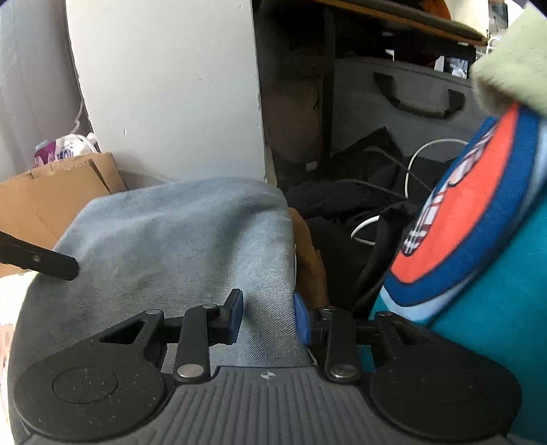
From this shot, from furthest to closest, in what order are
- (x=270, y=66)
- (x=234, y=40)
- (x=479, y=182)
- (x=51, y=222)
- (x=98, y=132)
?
1. (x=270, y=66)
2. (x=51, y=222)
3. (x=98, y=132)
4. (x=234, y=40)
5. (x=479, y=182)

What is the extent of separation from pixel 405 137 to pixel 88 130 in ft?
2.131

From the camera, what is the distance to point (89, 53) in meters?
0.227

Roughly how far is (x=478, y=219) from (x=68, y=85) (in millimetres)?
911

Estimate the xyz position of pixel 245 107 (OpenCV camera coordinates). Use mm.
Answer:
(-35, -147, 308)

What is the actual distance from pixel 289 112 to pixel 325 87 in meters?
0.173

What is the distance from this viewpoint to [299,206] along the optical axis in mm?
374

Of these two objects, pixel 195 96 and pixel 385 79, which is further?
pixel 385 79

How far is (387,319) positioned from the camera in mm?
83

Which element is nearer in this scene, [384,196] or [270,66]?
[384,196]

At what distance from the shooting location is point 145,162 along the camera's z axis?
13.22 inches

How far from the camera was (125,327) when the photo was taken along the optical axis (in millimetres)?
73

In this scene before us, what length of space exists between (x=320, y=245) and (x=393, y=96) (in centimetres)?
33.1

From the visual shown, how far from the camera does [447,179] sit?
0.351ft

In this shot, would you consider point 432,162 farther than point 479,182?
Yes

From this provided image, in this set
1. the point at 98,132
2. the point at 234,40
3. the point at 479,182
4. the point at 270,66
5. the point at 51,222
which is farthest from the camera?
the point at 270,66

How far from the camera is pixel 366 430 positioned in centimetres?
3.6

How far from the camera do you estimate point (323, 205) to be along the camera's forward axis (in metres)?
0.366

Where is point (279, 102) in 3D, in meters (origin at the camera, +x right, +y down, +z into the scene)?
(0.015, -0.282, 0.571)

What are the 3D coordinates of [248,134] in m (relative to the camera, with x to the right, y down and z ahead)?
(-0.033, -0.116, 0.332)

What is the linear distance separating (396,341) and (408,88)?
0.503 meters

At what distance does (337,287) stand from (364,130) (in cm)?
34.4

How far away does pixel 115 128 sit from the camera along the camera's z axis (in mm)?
298
